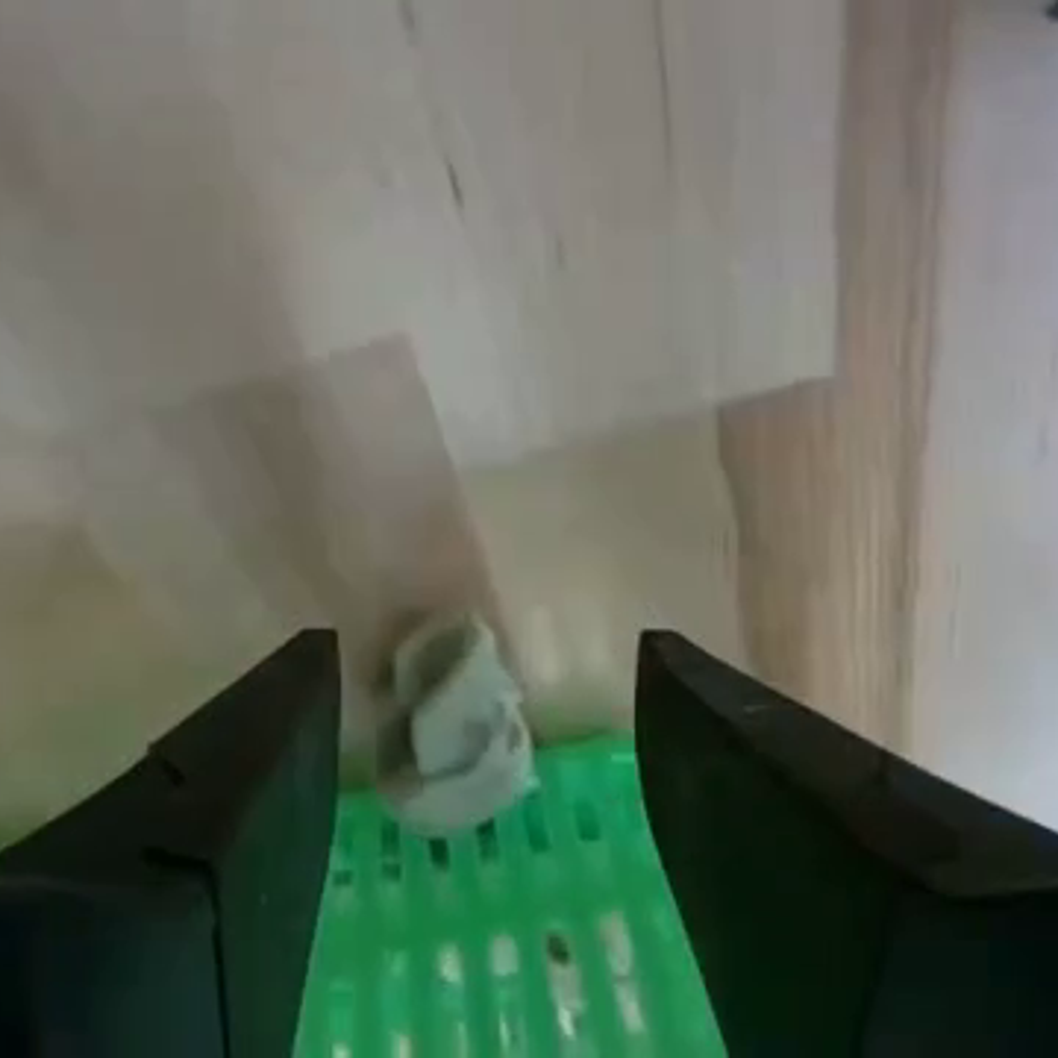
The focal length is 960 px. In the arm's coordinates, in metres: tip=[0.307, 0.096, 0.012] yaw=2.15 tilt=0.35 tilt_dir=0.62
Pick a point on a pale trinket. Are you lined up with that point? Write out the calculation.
Pale trinket: pixel (454, 715)
Going straight down, the gripper lands at: (500, 585)
Gap right in the image ≈ -0.006 m
Gap up in the image ≈ -0.019 m
Image right, in the arm's axes = (cos(yaw), sin(yaw)) = (cos(2.15), sin(2.15)) = (-0.547, 0.837)
Image up, in the arm's axes = (-sin(yaw), cos(yaw)) = (-0.837, -0.547)
Move = gap right × image right + gap up × image up = -0.006 × (-0.547, 0.837) + (-0.019) × (-0.837, -0.547) = (0.019, 0.005) m
Goal = tip + move = (0.307, 0.096) + (0.019, 0.005) = (0.326, 0.101) m
Length of the move = √(0.019² + 0.005²) = 0.01965 m
Lined up (within 0.02 m)? 0.01965 < 0.02, so yes
